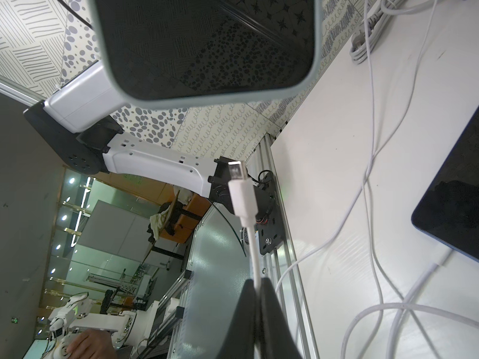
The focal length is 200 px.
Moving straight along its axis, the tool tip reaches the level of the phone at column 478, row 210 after 7.5 cm.
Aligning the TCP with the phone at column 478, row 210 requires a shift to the right.
